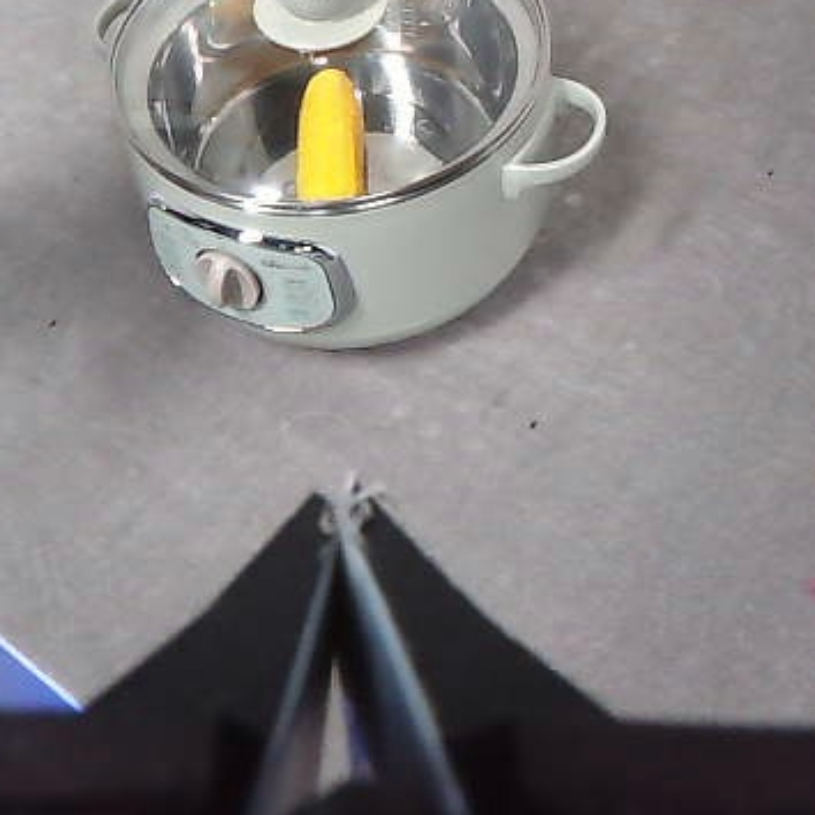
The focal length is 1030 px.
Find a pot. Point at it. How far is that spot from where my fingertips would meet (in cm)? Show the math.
Where the fingertips would meet: at (348, 517), depth ≈ 13.4 cm
Pot: at (358, 263), depth ≈ 51.9 cm
Forward = object depth - fingertip depth = 51.9 - 13.4 = 38.5 cm
Right of the fingertips ≈ 0.4 cm
Down from the fingertips ≈ -5.3 cm
Total distance = sqrt(forward^2 + right^2 + down^2) = sqrt(38.5^2 + 0.4^2 + (-5.3)^2) = 38.9 cm
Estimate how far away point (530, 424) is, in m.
0.57
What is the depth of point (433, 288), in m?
0.55
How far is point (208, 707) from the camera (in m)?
0.08
